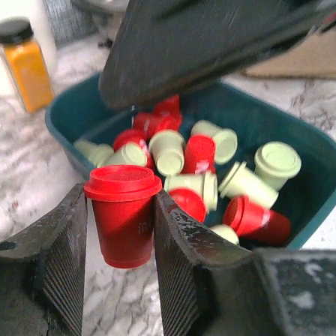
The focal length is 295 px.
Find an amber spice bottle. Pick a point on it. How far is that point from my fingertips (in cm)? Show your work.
Where the fingertips would meet: at (113, 192), depth ≈ 15.0 cm
Amber spice bottle: at (24, 62), depth ≈ 33.5 cm
Ahead = object depth − fingertip depth = 33.5 − 15.0 = 18.5 cm
Right of the fingertips ≈ -11.0 cm
Down from the fingertips ≈ -12.6 cm
Distance = √(ahead² + right² + down²) = √(18.5² + (-11.0)² + (-12.6)²) = 24.9 cm
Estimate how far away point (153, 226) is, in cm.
14.3
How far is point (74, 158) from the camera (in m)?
0.245
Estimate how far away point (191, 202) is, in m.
0.231
